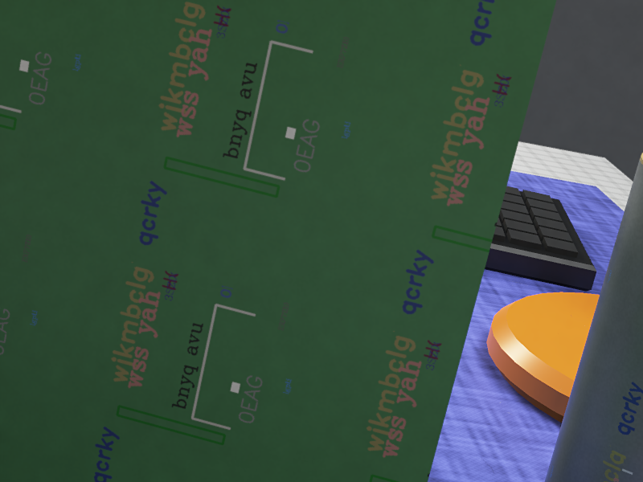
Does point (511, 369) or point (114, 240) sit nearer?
point (114, 240)

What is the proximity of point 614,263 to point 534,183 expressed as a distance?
1.756ft

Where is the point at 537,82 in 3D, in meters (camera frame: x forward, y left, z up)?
(3.465, -0.533, 0.392)

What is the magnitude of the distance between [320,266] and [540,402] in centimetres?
28.5

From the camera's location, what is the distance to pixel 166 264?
277 millimetres

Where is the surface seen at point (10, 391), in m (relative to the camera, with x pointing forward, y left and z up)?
(0.290, 0.064, -0.031)

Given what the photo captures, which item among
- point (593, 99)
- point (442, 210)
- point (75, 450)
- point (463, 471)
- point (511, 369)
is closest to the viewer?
point (442, 210)

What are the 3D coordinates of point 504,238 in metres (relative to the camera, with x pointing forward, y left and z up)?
(0.710, -0.093, 0.001)

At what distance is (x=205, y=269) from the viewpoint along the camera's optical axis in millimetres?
276

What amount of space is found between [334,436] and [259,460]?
0.02 m

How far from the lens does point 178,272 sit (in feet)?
0.91

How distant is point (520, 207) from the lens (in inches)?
30.48

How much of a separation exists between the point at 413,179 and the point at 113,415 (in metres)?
0.08

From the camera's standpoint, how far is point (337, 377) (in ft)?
0.91

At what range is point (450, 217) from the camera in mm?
265

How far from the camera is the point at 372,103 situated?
0.26 m

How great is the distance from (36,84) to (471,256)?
9.0cm

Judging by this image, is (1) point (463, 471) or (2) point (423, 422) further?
(1) point (463, 471)

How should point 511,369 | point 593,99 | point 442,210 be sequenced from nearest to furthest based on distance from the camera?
point 442,210 < point 511,369 < point 593,99

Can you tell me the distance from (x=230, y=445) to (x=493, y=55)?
0.10 meters

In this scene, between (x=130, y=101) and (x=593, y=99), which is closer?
(x=130, y=101)

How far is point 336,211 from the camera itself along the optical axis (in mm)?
269

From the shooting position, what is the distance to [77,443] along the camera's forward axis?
0.29 m
